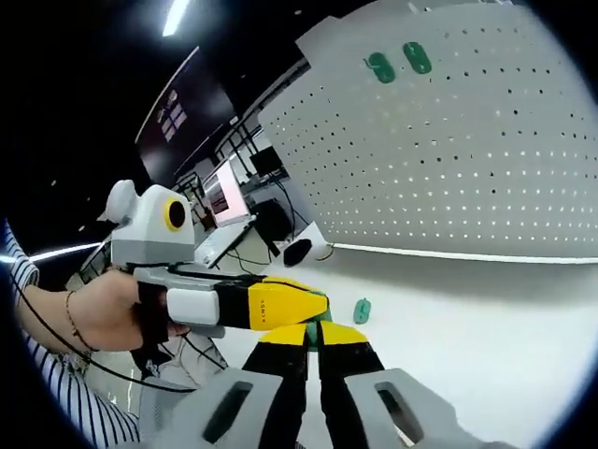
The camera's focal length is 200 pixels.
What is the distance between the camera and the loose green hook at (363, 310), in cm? Depth: 29.4 centimeters.
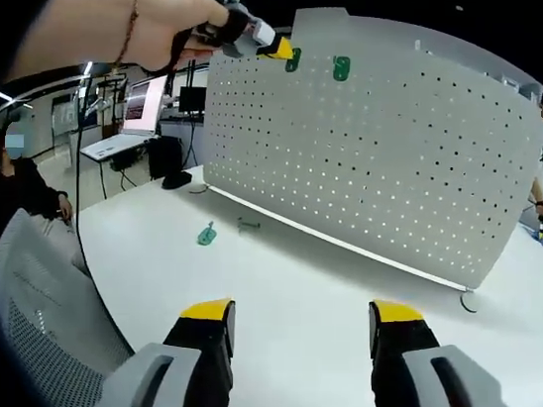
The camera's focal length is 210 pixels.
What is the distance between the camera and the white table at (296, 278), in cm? Depth: 30.5 centimeters.
